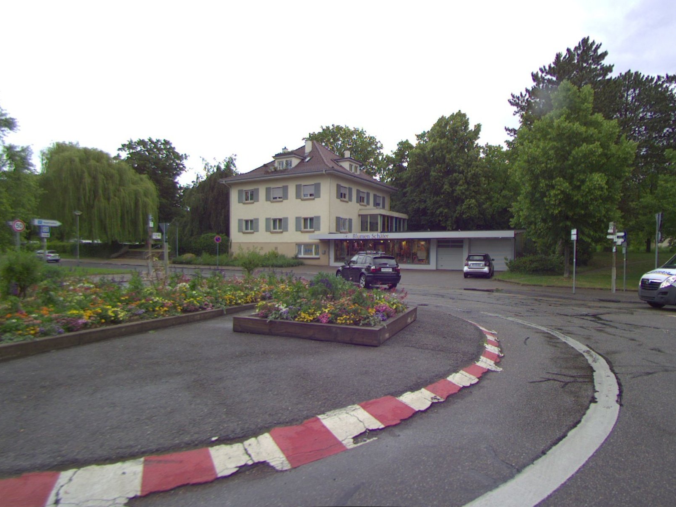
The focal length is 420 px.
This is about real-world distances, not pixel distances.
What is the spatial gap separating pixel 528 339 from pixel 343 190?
37.5 m

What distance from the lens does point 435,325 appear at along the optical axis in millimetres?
7545

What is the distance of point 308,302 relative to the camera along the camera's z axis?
22.7 ft

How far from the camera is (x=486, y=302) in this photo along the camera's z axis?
13129mm

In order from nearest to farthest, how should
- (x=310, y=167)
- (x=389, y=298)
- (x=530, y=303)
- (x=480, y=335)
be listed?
(x=480, y=335) → (x=389, y=298) → (x=530, y=303) → (x=310, y=167)

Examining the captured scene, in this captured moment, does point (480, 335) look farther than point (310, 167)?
No

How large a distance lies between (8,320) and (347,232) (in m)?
32.7

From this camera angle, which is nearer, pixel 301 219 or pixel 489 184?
pixel 301 219

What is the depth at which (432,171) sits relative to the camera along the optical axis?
4754cm

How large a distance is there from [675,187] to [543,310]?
53.5 feet

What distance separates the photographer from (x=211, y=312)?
27.2 feet

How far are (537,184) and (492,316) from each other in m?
13.9

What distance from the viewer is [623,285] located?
20842mm

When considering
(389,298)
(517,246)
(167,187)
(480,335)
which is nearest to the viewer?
(480,335)

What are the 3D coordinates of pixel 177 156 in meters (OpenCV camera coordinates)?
(-27.43, -15.97, 72.93)

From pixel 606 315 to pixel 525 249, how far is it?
22.2 m

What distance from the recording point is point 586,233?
2175cm

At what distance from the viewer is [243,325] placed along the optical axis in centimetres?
676

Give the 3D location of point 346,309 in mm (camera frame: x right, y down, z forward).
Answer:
(141, 859, 6604)

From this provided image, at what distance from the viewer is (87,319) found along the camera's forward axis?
622cm

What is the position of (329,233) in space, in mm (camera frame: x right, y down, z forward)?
(-743, -1818, 38714)

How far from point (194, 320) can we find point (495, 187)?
46632mm

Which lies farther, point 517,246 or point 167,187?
point 167,187
